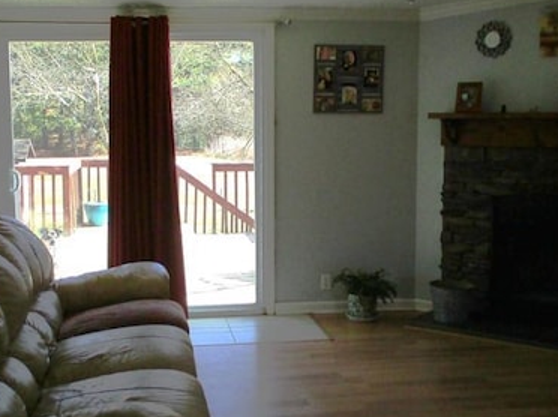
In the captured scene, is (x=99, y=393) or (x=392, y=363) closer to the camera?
(x=99, y=393)

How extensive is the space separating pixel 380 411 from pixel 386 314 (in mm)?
1942

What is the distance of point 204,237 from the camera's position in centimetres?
548

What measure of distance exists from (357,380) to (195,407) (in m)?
1.83

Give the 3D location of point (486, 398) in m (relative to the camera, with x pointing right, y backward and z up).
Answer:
(1.06, -3.70, -0.97)

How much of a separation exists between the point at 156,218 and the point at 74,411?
2981 mm

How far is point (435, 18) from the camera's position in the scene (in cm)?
529

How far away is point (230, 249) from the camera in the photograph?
553cm

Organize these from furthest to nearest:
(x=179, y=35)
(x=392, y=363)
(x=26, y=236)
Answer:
(x=179, y=35) → (x=392, y=363) → (x=26, y=236)

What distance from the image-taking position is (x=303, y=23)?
5.23 meters

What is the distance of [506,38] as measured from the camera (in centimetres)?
494

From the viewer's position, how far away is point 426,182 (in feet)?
17.9

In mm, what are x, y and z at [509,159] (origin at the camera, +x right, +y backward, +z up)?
(1562, -4965, 330)

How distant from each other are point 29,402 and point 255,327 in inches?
110

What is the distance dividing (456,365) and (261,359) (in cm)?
114

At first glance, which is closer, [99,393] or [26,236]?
[99,393]

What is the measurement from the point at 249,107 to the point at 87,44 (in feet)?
4.10

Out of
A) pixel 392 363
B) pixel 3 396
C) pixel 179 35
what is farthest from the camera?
pixel 179 35

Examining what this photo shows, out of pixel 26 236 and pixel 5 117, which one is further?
pixel 5 117

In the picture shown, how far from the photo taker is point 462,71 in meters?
5.18

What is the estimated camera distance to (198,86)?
5.21 meters

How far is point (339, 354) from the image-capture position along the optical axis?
4.42 m

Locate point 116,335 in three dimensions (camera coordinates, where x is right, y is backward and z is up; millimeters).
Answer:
(-699, -3032, -544)
